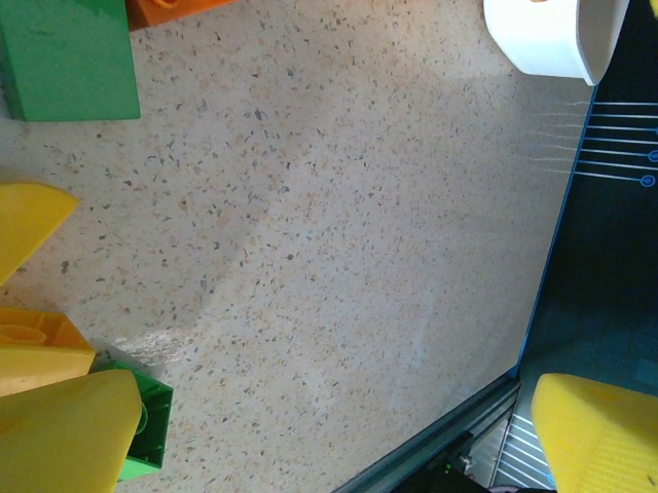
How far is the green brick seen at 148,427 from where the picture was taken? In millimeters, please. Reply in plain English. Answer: Maybe 149 mm.
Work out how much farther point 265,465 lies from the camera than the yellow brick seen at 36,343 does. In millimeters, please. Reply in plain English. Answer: Around 131 mm, I think.
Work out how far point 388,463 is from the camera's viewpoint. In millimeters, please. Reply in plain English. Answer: It's 370 mm away.
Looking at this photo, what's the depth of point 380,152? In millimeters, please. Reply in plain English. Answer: Roughly 247 mm from the viewpoint.
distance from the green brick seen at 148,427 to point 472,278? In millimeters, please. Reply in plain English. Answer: 340 mm or so.
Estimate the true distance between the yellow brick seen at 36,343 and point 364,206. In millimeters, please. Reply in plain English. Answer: Close to 180 mm.
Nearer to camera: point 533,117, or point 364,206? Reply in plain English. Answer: Point 364,206 is in front.
